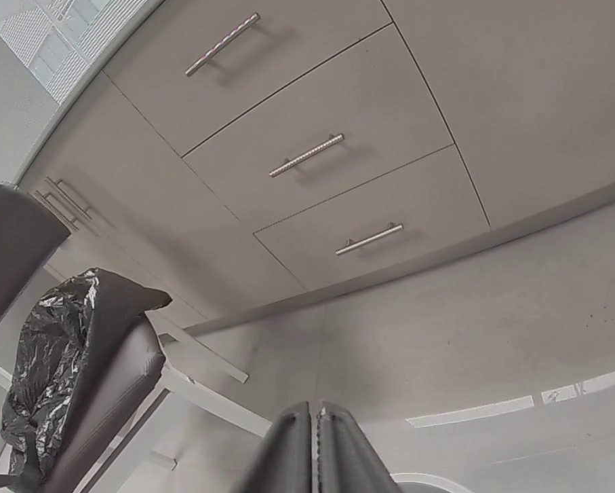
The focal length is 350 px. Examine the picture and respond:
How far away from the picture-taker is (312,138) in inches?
22.65

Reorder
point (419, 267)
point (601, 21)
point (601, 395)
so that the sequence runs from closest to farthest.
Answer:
point (601, 21) → point (601, 395) → point (419, 267)

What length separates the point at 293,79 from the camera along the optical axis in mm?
506

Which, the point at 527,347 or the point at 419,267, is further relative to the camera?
the point at 419,267

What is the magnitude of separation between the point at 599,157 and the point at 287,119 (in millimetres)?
561

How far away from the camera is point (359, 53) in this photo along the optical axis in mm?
462

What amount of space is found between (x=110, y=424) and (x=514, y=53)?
0.752m

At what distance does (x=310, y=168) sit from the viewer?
0.618m

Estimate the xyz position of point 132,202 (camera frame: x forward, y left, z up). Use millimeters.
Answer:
(747, 401, 96)

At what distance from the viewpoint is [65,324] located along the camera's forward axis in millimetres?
476

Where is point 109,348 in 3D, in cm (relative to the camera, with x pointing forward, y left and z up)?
(47.0, 29.2, -15.3)

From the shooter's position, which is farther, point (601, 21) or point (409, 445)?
point (409, 445)

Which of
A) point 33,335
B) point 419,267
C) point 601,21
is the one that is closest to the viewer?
point 601,21

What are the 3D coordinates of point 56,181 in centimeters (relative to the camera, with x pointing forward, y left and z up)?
(73.6, 61.5, 15.1)

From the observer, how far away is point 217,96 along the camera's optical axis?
54.1cm

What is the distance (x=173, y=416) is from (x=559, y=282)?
72.8cm

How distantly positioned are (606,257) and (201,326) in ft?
3.702

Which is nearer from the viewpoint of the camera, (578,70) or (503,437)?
(578,70)

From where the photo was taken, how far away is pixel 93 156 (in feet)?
2.189

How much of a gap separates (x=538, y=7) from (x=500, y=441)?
2.182ft

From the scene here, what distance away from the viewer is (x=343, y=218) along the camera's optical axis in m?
0.694

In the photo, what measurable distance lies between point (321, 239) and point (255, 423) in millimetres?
382

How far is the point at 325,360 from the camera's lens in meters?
0.846
